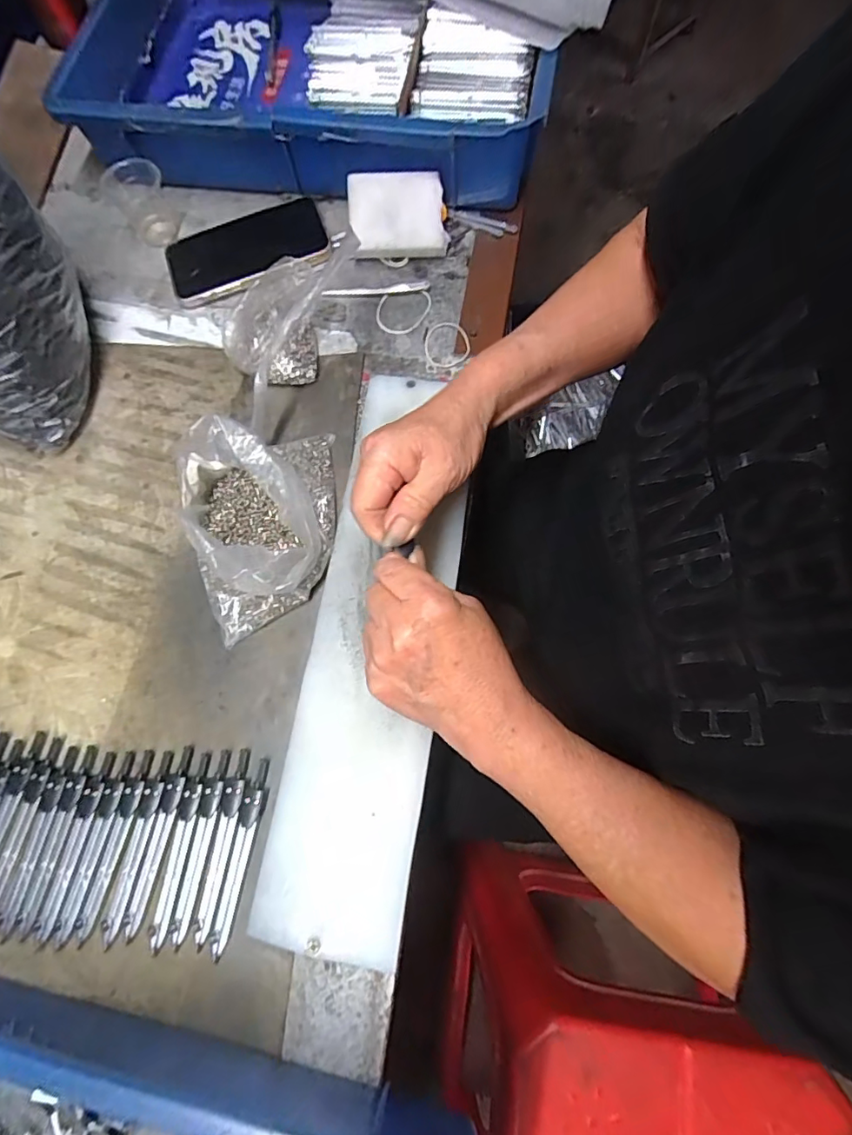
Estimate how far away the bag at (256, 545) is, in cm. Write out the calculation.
Edge pixels: (211, 415), (230, 649)
Real span ≈ 16.9 cm
Span in the image = sqrt((230 - 211)^2 + (649 - 415)^2) = 235 px
Focal length ≈ 520 px
Distance from the camera = focal length * real span / span in the image = 520 * 16.9 / 235 = 37.4 cm
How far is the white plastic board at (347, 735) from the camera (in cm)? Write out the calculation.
Edge pixels: (422, 378), (324, 961)
Real span ≈ 42.0 cm
Span in the image = sqrt((422 - 324)^2 + (961 - 378)^2) = 591 px
Distance from the camera = focal length * real span / span in the image = 520 * 42.0 / 591 = 37.0 cm
